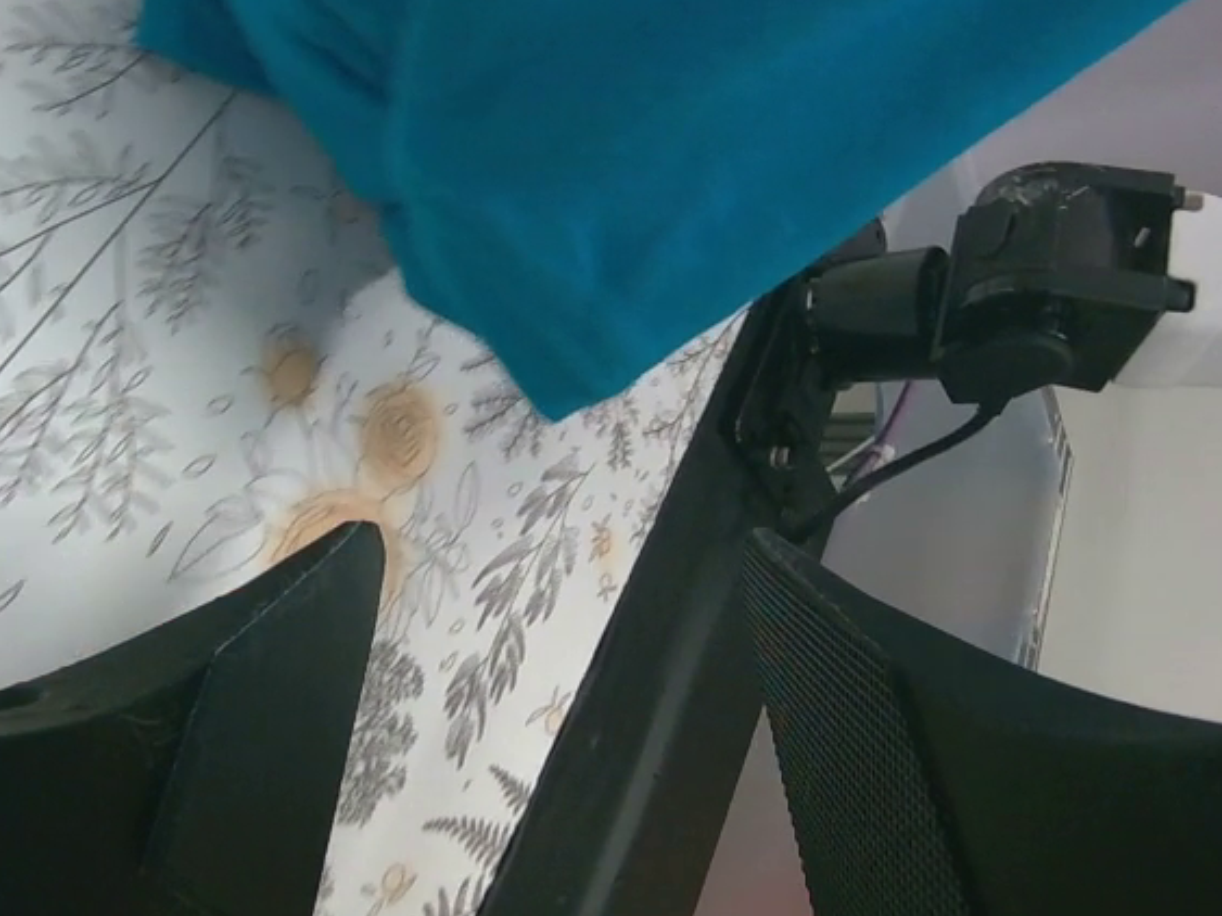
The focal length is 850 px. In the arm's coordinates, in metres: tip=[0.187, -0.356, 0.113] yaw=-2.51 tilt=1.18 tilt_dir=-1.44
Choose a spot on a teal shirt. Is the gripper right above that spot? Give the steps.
Teal shirt: at (710, 107)
Spot straight below the gripper: (268, 528)
Offset right in the picture ≈ -0.005 m (measured parallel to the ground, though from here the point appears right of the landing spot)
Offset up in the picture ≈ 0.067 m
Picture right, in the arm's axes = (cos(yaw), sin(yaw)) = (cos(-2.51), sin(-2.51)) = (-0.807, -0.590)
Picture up, in the arm's axes = (-sin(yaw), cos(yaw)) = (0.590, -0.807)
Move = offset right × picture right + offset up × picture up = -0.005 × (-0.807, -0.590) + 0.067 × (0.590, -0.807) = (0.044, -0.051) m
Goal = tip + move = (0.187, -0.356) + (0.044, -0.051) = (0.231, -0.407) m
Length of the move = √(0.044² + (-0.051)²) = 0.067 m
Lined up (within 0.02 m)? 0.067 ≥ 0.02, so no
